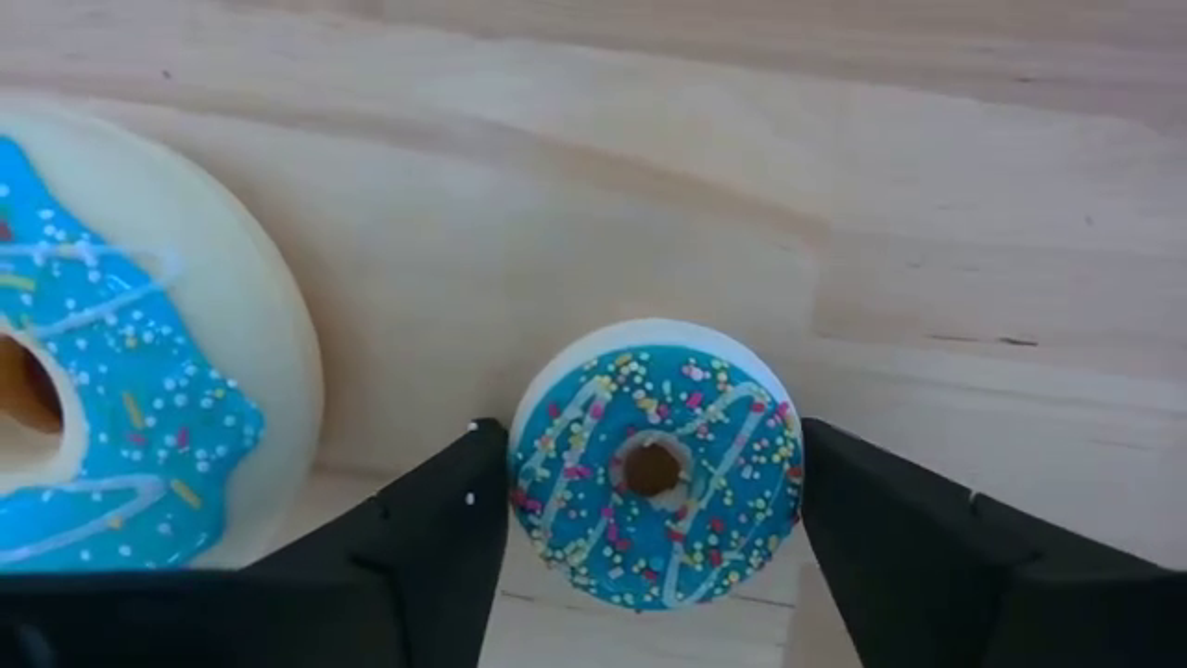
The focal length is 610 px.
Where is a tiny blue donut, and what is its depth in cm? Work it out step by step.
Position in the image: (657, 455)
Edge pixels: (510, 464), (802, 464)
Size in pixels = 802 - 510 = 292 px
Physical size ≈ 4.5 cm
Depth = focal length · physical size / size in pixels = 610 · 4.5 / 292 = 9.4 cm
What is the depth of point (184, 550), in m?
0.08
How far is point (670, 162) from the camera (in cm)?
10.2
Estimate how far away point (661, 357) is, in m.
0.09
